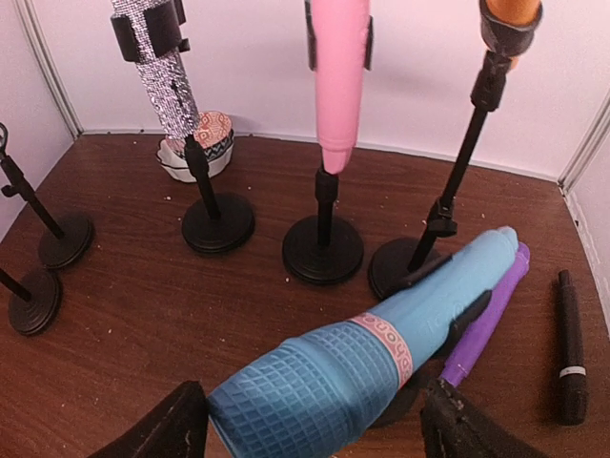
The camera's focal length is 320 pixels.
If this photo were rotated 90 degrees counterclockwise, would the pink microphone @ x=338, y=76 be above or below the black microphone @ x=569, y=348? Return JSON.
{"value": "below"}
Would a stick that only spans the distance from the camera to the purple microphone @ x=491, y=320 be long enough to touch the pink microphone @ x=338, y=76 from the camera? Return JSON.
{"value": "yes"}
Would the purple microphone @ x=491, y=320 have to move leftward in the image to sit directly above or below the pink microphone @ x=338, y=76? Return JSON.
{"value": "yes"}
